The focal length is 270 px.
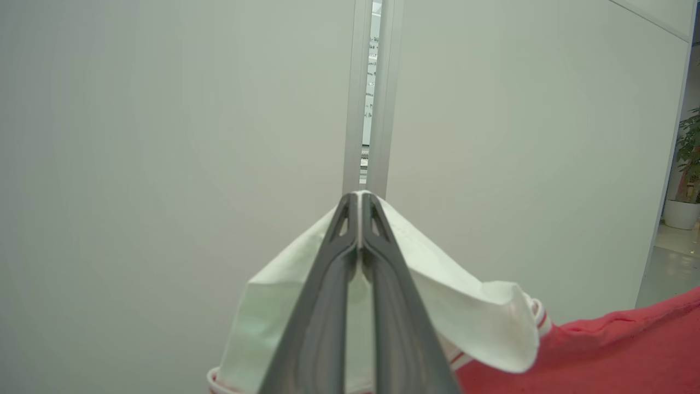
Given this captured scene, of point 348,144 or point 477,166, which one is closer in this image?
point 348,144

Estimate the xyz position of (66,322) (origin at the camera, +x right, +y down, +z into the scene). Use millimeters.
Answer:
(-415, 195, 365)

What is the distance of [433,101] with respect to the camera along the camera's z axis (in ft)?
1.60

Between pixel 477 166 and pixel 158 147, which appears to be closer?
pixel 158 147

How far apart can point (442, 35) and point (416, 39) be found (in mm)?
53

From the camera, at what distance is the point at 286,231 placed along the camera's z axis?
444mm

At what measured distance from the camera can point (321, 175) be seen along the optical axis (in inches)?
17.70

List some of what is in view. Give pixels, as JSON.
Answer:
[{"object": "red jersey", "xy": [601, 339]}]

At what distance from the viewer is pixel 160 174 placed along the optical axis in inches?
14.94

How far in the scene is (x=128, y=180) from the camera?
1.210 feet

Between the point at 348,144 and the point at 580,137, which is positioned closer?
the point at 348,144

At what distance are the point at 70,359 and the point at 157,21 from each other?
51.2 cm

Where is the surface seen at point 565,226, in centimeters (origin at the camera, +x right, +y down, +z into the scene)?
(51.7, 9.1, 62.8)

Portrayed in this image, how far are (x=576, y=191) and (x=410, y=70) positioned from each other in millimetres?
510

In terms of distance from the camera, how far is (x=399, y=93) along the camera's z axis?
46.7 centimetres

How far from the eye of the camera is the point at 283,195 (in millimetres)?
435

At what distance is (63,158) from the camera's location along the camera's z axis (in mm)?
341

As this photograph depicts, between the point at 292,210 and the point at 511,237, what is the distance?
477 millimetres
